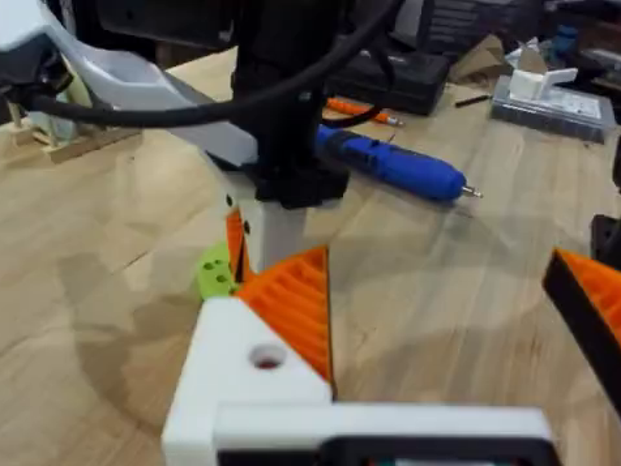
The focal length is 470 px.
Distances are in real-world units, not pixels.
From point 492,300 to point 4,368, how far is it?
1.256ft

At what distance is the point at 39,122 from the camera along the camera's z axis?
56.0 cm

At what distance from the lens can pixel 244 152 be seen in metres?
0.274

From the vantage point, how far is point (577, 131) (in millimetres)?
756

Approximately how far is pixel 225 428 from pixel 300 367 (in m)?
0.033

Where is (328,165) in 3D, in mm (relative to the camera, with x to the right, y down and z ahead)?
(11, -42, 296)

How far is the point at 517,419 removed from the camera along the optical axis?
0.324ft

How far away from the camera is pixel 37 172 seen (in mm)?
528

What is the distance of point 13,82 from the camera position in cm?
21.0

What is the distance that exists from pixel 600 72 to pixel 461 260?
3.423 feet

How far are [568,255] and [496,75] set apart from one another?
855mm

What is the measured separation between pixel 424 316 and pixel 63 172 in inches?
16.31

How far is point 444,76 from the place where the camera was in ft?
2.596

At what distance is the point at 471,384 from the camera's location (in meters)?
0.346

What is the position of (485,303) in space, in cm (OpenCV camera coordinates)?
(15.7, 6.3, 41.9)

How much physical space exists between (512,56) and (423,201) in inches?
22.76

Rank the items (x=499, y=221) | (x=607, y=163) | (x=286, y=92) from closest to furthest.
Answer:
1. (x=286, y=92)
2. (x=499, y=221)
3. (x=607, y=163)

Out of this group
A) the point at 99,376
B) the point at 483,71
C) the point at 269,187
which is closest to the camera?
the point at 269,187

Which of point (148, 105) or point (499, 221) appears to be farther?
point (499, 221)

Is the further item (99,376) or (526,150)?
(526,150)

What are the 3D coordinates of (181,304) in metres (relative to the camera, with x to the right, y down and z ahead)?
(-0.103, 0.058, 0.385)

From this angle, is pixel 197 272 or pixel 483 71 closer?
pixel 197 272

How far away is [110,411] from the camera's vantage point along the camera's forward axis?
30.5 centimetres
